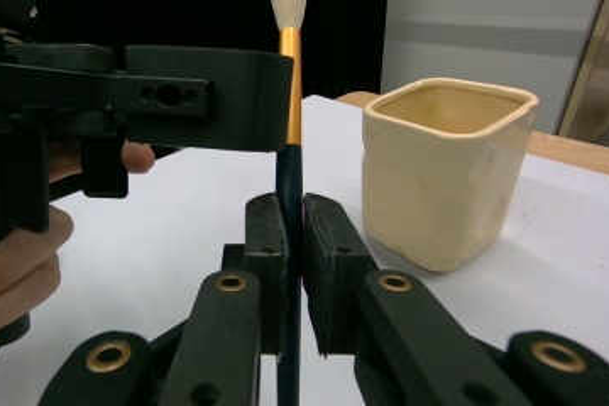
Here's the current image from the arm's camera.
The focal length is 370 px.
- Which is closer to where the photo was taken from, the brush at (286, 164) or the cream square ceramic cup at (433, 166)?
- the brush
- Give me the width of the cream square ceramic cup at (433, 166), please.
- 9.7 cm
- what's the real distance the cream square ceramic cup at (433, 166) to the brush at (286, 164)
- 15.2 cm
